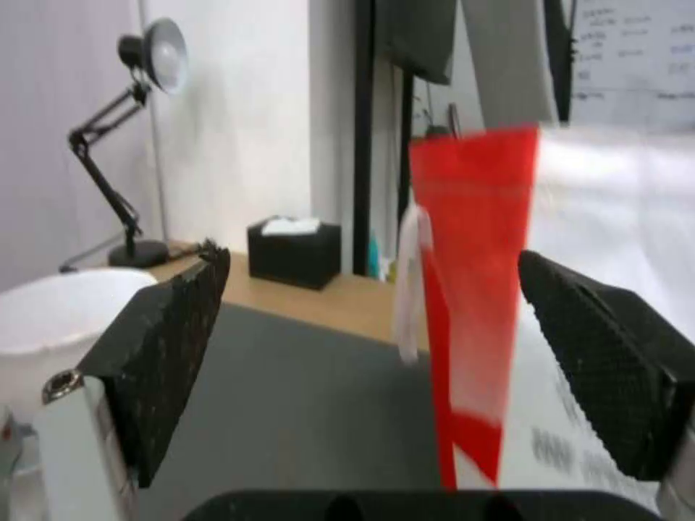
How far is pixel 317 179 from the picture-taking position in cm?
95.0

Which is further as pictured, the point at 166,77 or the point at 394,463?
the point at 166,77

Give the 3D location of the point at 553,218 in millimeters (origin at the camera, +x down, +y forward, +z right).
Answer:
(-17, 198, 115)

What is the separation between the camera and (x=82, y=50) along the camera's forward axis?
3.535 feet

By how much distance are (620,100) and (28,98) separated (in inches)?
116.32

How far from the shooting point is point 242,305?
75.0 cm

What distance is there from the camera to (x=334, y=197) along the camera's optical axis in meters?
1.04

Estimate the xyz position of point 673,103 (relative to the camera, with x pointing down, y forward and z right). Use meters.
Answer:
(-0.704, 2.125, 1.965)

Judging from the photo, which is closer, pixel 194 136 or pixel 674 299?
pixel 674 299

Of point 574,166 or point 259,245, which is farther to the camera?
point 259,245

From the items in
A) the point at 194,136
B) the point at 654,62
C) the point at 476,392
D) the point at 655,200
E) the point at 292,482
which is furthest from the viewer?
the point at 654,62

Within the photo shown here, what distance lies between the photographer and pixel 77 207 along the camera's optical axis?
3.931 feet

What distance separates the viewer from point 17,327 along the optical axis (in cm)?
51.9

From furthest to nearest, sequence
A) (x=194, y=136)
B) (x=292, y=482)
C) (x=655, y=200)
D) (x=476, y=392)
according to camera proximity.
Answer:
(x=194, y=136)
(x=292, y=482)
(x=476, y=392)
(x=655, y=200)

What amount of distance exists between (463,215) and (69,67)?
1341mm

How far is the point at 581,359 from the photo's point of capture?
0.10 meters

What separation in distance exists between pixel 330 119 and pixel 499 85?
3.525ft

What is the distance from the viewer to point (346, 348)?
0.61 m

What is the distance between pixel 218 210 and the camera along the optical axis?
1.04m

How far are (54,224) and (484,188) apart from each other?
4.604 feet

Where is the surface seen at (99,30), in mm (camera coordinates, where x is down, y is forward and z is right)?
(-517, 1058, -760)

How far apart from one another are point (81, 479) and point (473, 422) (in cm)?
23.8

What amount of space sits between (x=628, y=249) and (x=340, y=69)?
0.92 metres
